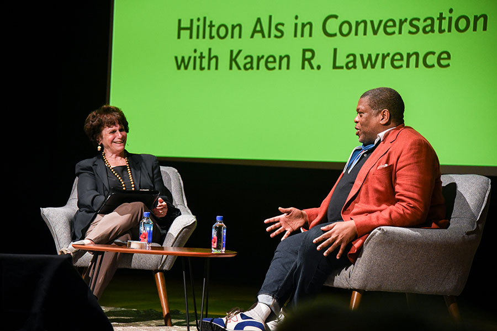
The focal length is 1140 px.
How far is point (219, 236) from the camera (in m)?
5.787
